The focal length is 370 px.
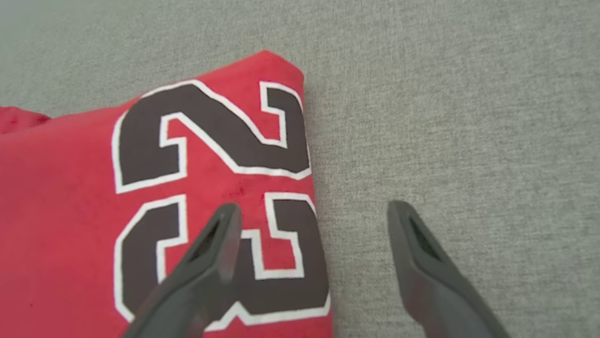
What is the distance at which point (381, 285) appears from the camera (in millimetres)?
127

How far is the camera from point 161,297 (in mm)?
73

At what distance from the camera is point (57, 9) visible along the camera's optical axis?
323 millimetres

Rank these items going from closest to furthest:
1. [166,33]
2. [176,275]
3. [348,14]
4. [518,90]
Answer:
1. [176,275]
2. [518,90]
3. [348,14]
4. [166,33]

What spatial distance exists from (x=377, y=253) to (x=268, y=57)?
3.54 inches

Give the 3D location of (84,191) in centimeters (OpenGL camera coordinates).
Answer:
(-8.2, -0.9, -13.8)

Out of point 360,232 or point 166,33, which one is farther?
point 166,33

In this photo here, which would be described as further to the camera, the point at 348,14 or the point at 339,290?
the point at 348,14

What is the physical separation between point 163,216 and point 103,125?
5.0cm

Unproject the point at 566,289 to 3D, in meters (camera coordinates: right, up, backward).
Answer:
(0.082, -0.037, -0.109)

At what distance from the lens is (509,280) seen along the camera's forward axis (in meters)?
0.12

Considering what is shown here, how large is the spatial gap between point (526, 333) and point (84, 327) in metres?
0.15

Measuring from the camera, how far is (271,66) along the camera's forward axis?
0.15 m

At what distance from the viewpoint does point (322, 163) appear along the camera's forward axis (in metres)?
0.15

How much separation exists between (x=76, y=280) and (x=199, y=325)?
0.08m

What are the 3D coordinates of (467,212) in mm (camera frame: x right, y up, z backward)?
(59, -15, -128)

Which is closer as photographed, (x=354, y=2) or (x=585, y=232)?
(x=585, y=232)

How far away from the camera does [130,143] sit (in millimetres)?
135

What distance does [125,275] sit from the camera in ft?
0.40

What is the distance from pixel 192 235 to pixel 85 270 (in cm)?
4.8

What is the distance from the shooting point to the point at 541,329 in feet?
0.35

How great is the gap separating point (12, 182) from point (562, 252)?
0.21m

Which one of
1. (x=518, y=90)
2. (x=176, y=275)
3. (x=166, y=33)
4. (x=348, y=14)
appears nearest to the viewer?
(x=176, y=275)
